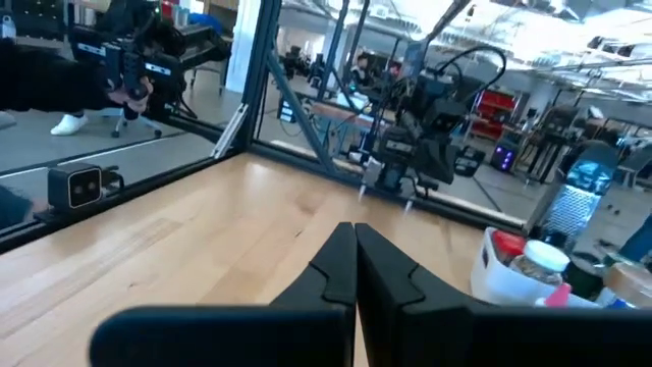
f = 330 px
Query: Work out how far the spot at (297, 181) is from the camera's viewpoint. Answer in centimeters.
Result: Approximately 70.1 centimeters
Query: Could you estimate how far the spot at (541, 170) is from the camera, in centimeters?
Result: Approximately 427.5 centimeters
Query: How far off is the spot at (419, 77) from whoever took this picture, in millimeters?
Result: Approximately 591 millimeters
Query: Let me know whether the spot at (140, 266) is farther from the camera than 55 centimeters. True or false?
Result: False
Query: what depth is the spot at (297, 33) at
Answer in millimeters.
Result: Approximately 3187 millimeters
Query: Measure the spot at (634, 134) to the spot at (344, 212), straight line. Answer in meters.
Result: Approximately 5.189 meters
